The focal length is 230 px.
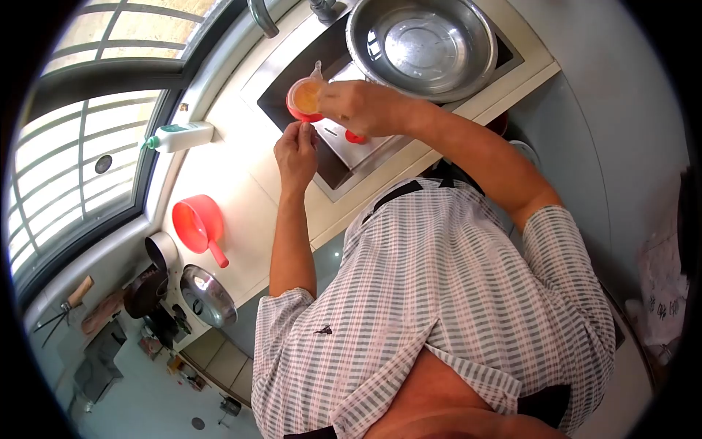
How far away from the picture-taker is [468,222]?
0.919ft

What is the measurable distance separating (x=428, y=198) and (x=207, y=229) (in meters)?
0.67

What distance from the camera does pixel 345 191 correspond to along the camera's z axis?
1.946ft

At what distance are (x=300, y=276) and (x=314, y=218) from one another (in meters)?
0.28

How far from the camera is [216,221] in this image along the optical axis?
67.9cm

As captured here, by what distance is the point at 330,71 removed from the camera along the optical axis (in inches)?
24.88

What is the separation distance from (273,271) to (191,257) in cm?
82.8

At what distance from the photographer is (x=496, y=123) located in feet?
2.92

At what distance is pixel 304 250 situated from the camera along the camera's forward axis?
1.351 ft

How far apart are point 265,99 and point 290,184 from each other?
35.1 cm

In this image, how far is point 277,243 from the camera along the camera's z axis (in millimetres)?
398

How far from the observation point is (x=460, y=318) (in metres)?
0.17

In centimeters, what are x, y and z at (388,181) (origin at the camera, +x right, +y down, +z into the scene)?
(8.7, -10.4, 55.5)

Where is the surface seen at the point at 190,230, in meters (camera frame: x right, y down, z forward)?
(-0.651, 0.027, 0.725)

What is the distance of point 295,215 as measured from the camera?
0.39m

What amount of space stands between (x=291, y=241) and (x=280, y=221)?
0.04 metres

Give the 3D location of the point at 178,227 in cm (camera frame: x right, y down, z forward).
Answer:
(-69.1, 1.7, 68.9)

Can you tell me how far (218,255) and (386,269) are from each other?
59.9cm
